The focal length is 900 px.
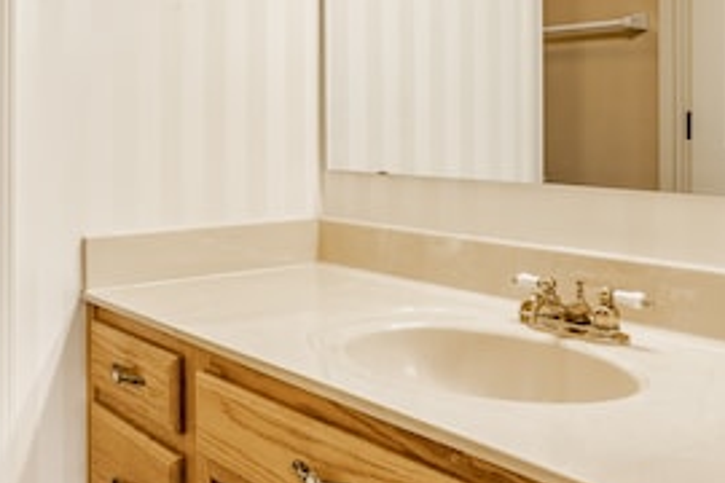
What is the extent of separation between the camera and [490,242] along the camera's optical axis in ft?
5.10

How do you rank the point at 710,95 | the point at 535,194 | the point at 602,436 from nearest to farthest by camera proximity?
1. the point at 602,436
2. the point at 710,95
3. the point at 535,194

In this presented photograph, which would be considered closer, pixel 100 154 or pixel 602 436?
pixel 602 436

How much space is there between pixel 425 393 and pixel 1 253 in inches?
33.4

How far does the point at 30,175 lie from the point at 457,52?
0.80 meters

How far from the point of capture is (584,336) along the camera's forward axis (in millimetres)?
1301

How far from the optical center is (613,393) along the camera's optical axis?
1.20 m

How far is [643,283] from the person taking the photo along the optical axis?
135cm

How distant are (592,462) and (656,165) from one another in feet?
2.15

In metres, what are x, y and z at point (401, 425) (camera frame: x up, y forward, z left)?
(-0.19, 0.96, -0.04)

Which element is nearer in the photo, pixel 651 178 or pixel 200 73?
pixel 651 178

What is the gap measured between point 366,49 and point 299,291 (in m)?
0.53

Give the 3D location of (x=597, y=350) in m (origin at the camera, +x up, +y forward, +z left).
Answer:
(-0.14, 1.25, -0.31)

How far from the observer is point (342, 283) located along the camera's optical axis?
1.70 metres

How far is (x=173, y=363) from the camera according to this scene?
53.0 inches

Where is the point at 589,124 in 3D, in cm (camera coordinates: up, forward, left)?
(19, 144, -36)

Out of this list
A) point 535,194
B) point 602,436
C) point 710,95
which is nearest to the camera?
point 602,436

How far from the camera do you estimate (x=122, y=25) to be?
1586 millimetres

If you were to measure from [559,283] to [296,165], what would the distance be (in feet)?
2.15

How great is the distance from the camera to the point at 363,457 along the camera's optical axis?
1.01 metres

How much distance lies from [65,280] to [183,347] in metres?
0.37

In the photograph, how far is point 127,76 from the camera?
5.26ft

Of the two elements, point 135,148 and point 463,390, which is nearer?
point 463,390
